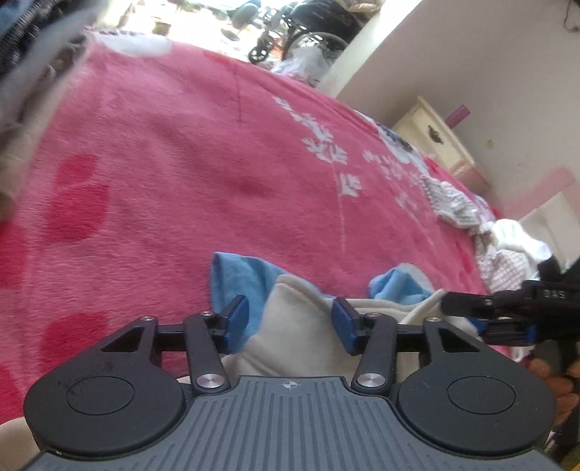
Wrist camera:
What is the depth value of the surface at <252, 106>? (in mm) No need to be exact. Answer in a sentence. Along the camera's viewing axis, the surface at <252, 106> is 303 millimetres out.
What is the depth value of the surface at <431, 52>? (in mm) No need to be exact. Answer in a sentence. Along the camera's viewing axis, the surface at <431, 52> is 1093 millimetres out.
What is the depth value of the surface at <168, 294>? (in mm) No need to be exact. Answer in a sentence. Along the camera's viewing axis, the surface at <168, 294> is 151 millimetres out.
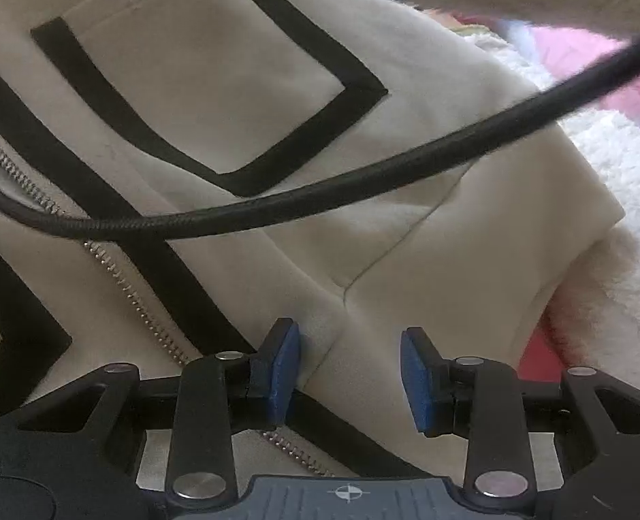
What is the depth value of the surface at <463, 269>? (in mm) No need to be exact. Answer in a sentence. Along the camera's viewing axis, the surface at <463, 269> is 202 millimetres out.
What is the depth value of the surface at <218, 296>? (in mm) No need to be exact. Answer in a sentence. Along the camera's viewing axis, the surface at <218, 296> is 151 millimetres out.
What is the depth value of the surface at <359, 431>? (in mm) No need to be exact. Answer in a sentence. Along the camera's viewing axis, the surface at <359, 431> is 158 millimetres out.
